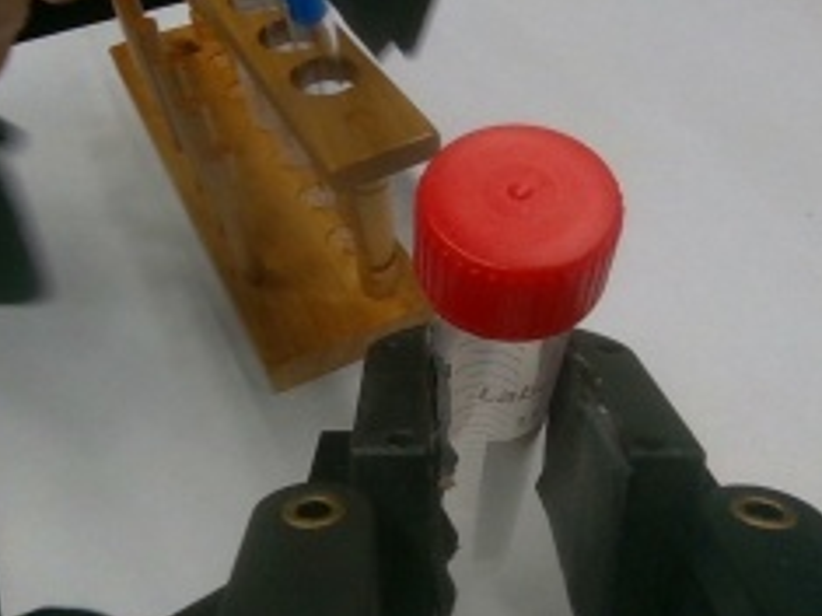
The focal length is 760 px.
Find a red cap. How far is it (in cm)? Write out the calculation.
Position in the image: (519, 190)
Opposite edges: (519, 127), (519, 337)
Span in the image = 337 - 127 = 210 px
Physical span: about 1.9 cm
Depth = focal length * physical span / span in the image = 760 * 1.9 / 210 = 6.9 cm
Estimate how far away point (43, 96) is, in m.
0.392
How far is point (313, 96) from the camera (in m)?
0.234
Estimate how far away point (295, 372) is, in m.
0.265
